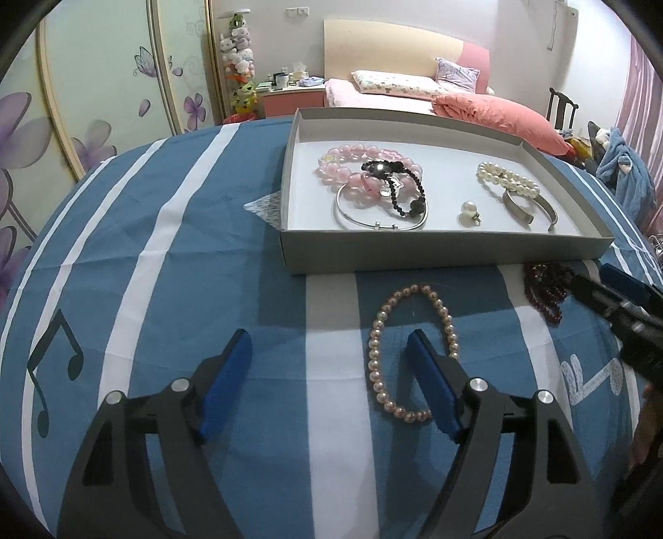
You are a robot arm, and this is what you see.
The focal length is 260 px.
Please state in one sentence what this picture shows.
A gripper with blue-padded fingers is positioned over a blue and white striped cloth, on which lie a beaded bracelet and a shallow box of jewellery, with a bedroom in the background.
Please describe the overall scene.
The view shows a bedroom in which a surface covered with a blue and white striped cloth holds a shallow grey-sided box containing several pieces of jewellery, with a beaded bracelet lying in front of it. Black gripper fingers with blue pads extend into the foreground. Behind the box are a bed with pink bedding, a small bedside cabinet, and wardrobe doors decorated with purple flowers and butterflies.
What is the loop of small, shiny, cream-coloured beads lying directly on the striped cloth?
A pearl bracelet
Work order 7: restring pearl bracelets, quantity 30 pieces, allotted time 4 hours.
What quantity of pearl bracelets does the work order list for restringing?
The work order lists 30 pieces.
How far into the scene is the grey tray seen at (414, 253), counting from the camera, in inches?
5.2
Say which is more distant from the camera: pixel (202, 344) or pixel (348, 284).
pixel (348, 284)
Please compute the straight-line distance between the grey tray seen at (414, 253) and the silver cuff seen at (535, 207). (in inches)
7.5
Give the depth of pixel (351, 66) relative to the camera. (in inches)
59.9
